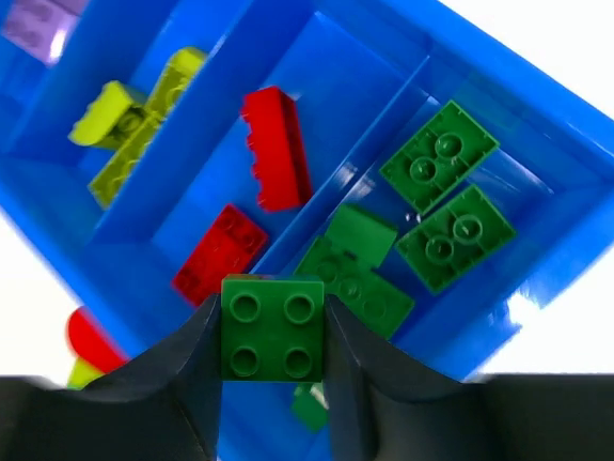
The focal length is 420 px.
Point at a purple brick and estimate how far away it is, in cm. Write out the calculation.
Position in the image: (38, 26)
Opposite edges: (24, 48), (51, 1)
Span in pixels = √((51 − 24)² + (48 − 1)²) = 54 px
Physical span ≈ 3.2 cm
Depth = focal length × physical span ÷ span in pixels = 420 × 3.2 ÷ 54 = 24.9 cm
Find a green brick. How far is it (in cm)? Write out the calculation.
Position in the image: (451, 146)
Opposite edges: (401, 194), (475, 122)
Span in pixels = √((475 − 401)² + (194 − 122)²) = 103 px
Physical span ≈ 4.7 cm
Depth = focal length × physical span ÷ span in pixels = 420 × 4.7 ÷ 103 = 19.2 cm
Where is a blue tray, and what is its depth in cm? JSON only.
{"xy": [371, 55], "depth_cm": 22.8}
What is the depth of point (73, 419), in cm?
4.0
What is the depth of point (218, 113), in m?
0.237
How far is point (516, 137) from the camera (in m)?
0.175
